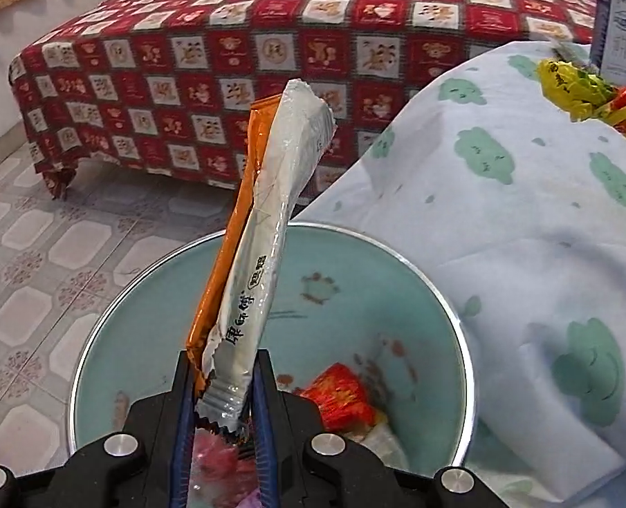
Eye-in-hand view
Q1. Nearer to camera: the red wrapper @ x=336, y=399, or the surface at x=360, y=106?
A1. The red wrapper @ x=336, y=399.

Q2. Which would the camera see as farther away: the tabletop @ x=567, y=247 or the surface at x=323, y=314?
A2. The surface at x=323, y=314.

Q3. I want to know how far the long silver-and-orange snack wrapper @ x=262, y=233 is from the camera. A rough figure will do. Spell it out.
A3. Five inches.

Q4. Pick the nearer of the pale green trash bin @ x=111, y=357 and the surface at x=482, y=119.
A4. The pale green trash bin @ x=111, y=357.

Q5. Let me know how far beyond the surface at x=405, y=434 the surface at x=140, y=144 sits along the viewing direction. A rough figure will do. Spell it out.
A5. Twenty-nine inches.

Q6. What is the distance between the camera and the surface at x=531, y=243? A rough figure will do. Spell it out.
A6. Nine inches.

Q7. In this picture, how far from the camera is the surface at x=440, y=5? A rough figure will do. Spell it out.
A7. Twenty-four inches.

